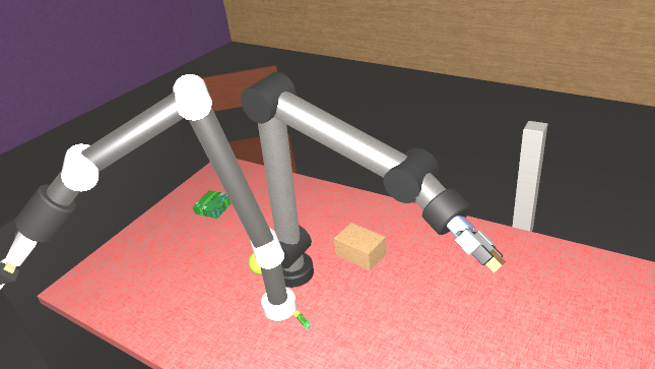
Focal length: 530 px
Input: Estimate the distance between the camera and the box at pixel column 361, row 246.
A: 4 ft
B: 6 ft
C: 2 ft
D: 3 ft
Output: A: 4 ft
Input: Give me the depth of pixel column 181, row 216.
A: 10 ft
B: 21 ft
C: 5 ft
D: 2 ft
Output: C: 5 ft
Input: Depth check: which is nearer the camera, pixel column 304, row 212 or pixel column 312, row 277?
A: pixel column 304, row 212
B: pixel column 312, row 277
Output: B: pixel column 312, row 277
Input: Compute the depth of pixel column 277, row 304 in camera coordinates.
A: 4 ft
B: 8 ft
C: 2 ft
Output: A: 4 ft
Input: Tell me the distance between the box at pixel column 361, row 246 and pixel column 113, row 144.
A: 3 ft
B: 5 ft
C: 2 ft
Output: C: 2 ft
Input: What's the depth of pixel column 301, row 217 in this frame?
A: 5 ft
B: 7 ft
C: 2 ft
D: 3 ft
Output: A: 5 ft
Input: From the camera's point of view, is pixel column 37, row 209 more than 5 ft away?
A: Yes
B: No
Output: B: No
